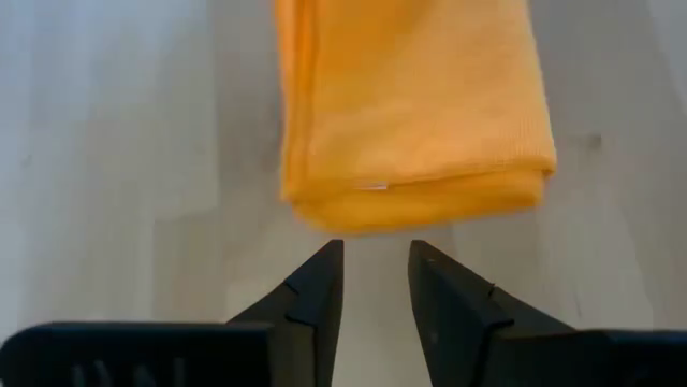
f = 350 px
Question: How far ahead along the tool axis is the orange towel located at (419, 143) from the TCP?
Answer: 97 mm

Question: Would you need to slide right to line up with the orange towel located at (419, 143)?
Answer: Yes

